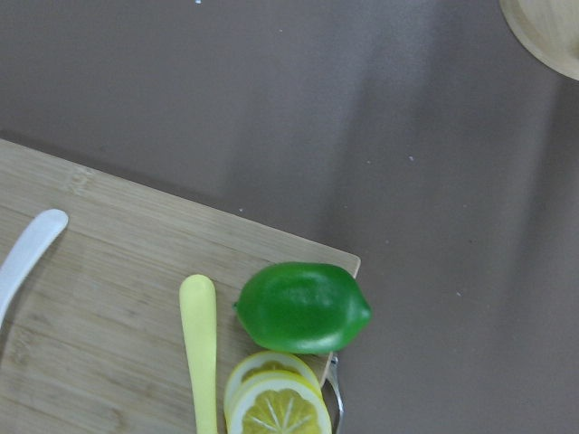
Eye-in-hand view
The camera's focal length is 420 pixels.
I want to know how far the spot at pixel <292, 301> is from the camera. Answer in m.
Estimated at 0.212 m.

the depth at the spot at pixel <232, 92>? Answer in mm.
Close to 285 mm.

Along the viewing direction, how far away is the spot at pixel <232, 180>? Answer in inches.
11.0 in from the camera.

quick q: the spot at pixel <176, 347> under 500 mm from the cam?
yes

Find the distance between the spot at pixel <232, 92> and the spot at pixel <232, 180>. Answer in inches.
I'd say 2.4 in.

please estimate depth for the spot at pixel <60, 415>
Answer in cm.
Around 25.8 cm.

